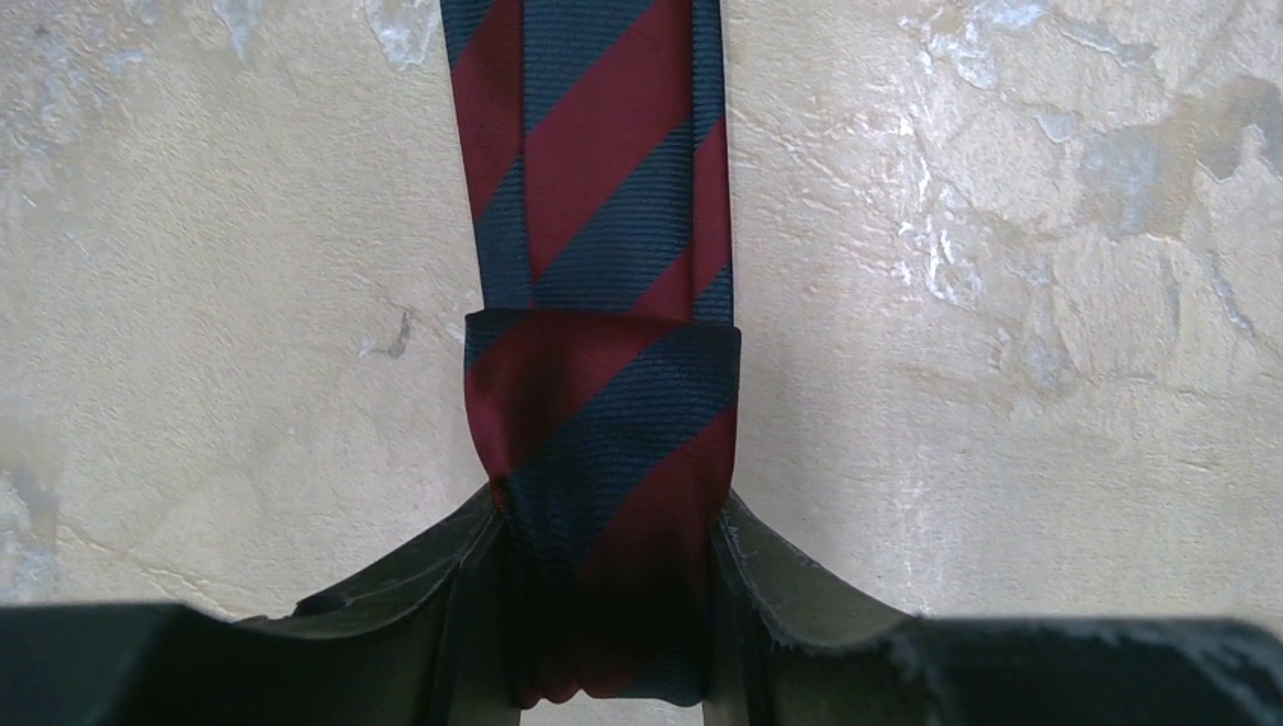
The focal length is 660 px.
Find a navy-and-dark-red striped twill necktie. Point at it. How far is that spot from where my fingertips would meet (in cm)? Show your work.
Where the fingertips would meet: at (617, 473), depth ≈ 14.8 cm
Navy-and-dark-red striped twill necktie: at (586, 76), depth ≈ 13.9 cm
Ahead = object depth − fingertip depth = 13.9 − 14.8 = -0.9 cm
Right of the fingertips ≈ -0.6 cm
Down from the fingertips ≈ -8.6 cm
Distance = √(ahead² + right² + down²) = √((-0.9)² + (-0.6)² + (-8.6)²) = 8.7 cm
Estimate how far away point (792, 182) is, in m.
0.148
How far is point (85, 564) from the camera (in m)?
0.163
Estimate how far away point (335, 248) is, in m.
0.152
